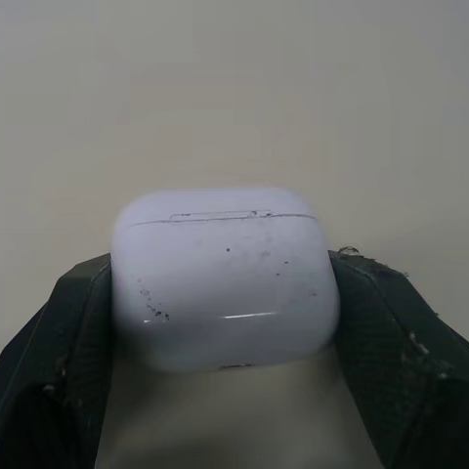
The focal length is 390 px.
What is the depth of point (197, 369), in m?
0.08
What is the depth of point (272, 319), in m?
0.08
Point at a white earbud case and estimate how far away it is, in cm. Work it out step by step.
Location: (224, 278)
Opposite edges: (112, 284), (333, 274)
Span in pixels = √((333 − 112)² + (284 − 274)²) = 221 px
Real span ≈ 4.7 cm
Depth = focal length × real span ÷ span in pixels = 390 × 4.7 ÷ 221 = 8.3 cm
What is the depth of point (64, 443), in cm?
6.4
